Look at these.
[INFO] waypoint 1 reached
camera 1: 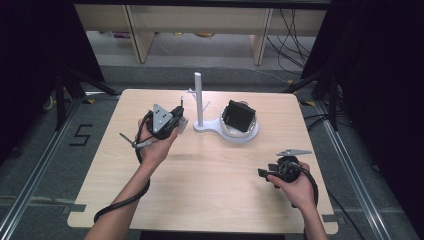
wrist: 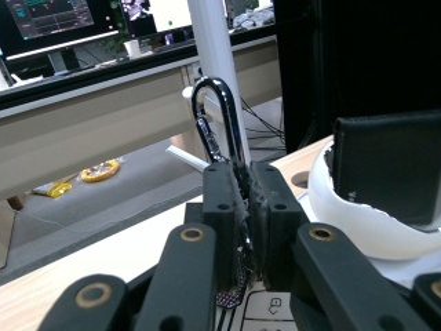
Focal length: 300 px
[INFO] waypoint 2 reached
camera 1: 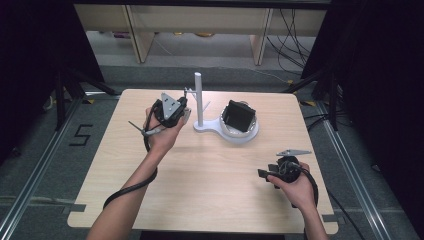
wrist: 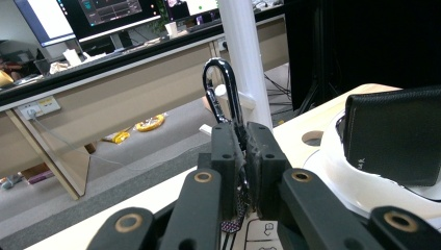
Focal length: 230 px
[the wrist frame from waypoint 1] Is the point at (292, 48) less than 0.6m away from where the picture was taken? no
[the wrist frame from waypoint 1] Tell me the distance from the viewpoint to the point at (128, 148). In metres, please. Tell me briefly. Looks like 1.58m.
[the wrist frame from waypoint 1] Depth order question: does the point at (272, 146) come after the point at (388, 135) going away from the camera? yes
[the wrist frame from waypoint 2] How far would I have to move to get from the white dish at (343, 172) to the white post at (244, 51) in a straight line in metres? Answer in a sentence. It's about 0.17m.
